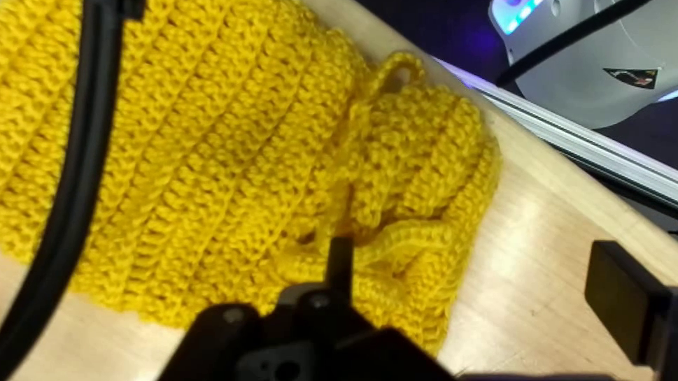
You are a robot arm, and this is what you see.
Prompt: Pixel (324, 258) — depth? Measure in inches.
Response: 8.8in

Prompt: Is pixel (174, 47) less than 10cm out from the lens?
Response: no

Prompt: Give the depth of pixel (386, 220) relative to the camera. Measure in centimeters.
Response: 22.1cm

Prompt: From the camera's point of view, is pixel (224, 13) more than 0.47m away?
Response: no

